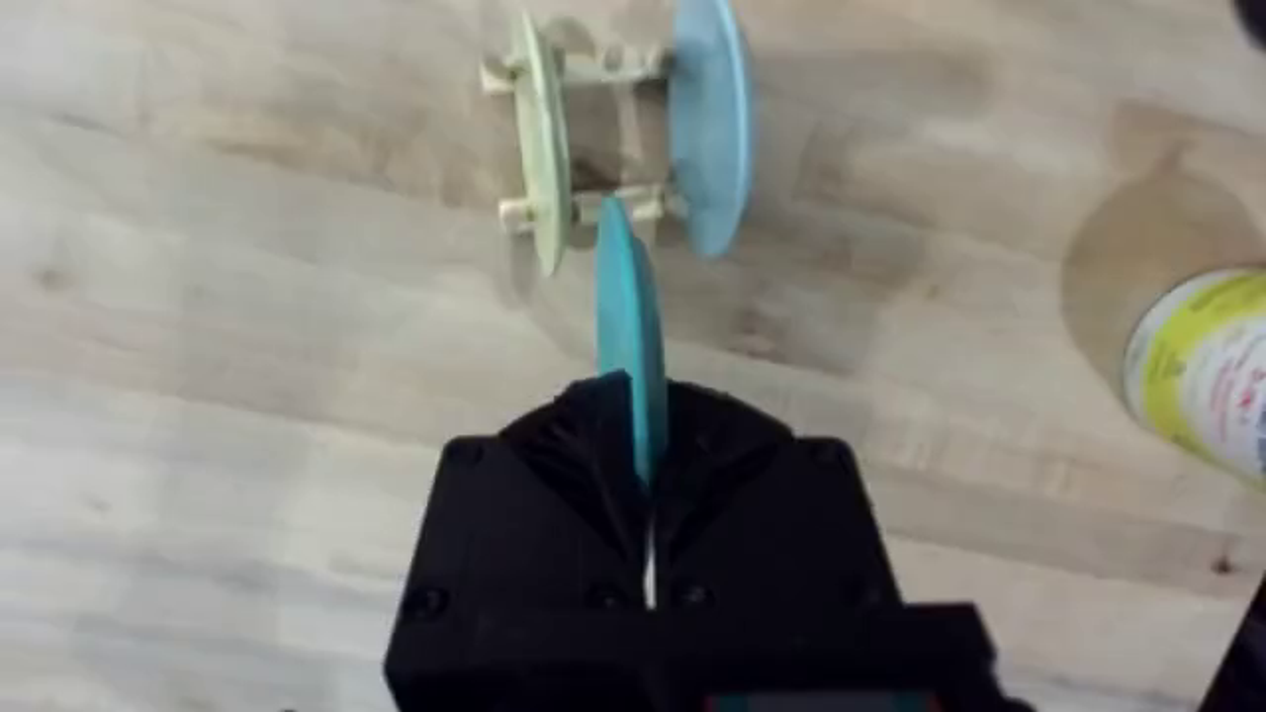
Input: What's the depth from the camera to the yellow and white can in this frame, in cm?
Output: Close to 37.1 centimetres.
